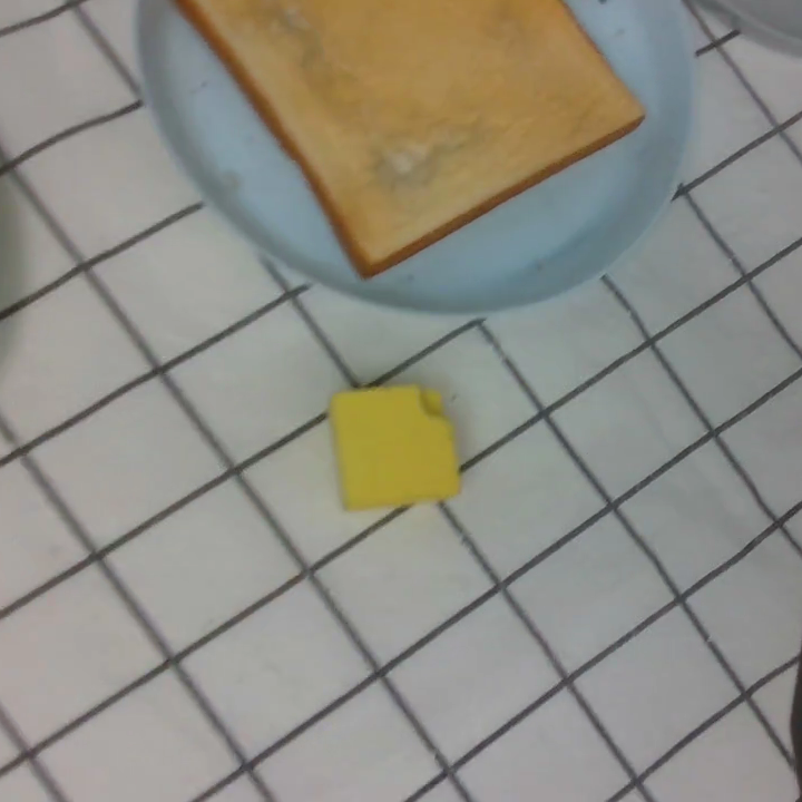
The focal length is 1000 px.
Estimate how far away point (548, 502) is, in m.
0.34
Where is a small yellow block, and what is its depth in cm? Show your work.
Position in the image: (393, 448)
Edges: (334, 454), (454, 437)
Size in the image = √((454 - 334)² + (454 - 437)²) = 121 px
Physical size ≈ 3.6 cm
Depth = focal length × physical size / size in the image = 1000 × 3.6 / 121 = 29.8 cm
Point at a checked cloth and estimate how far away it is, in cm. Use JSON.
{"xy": [568, 557], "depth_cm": 33.5}
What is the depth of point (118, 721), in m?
0.30
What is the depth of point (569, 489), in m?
0.34
